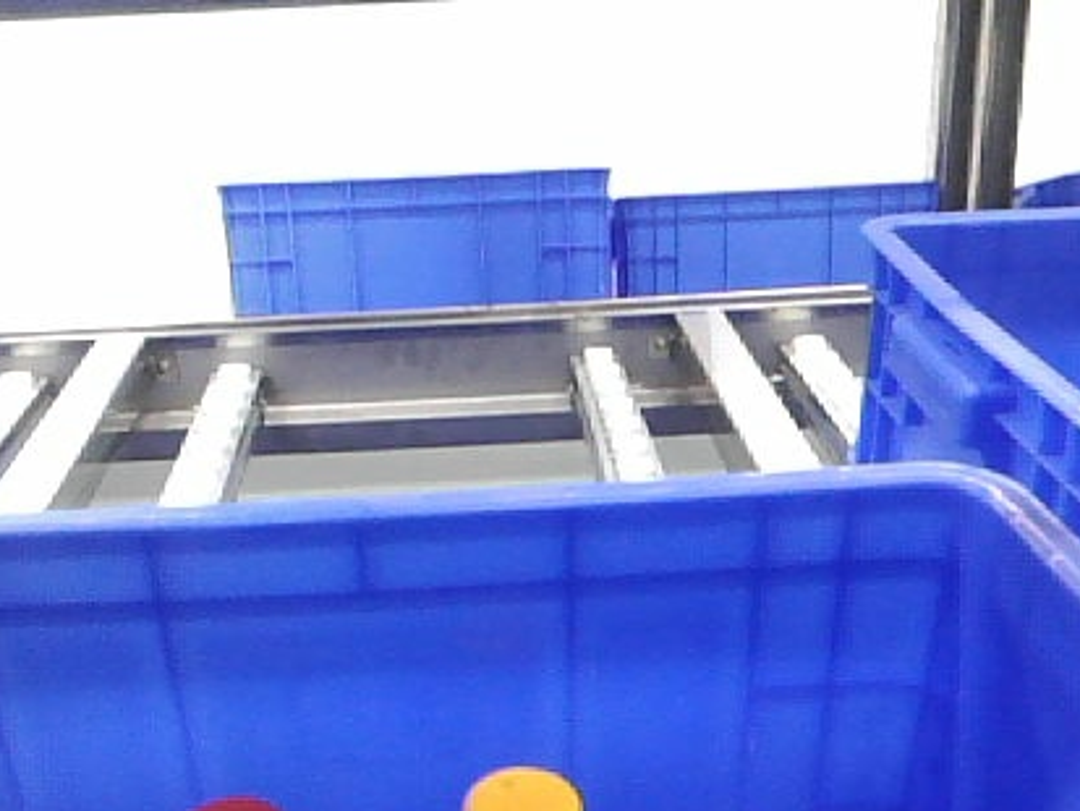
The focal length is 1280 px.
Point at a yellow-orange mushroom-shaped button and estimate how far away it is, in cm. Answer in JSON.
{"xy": [526, 804], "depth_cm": 41.7}
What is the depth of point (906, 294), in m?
0.661
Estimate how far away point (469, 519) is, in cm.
42.5
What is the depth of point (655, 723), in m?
0.469
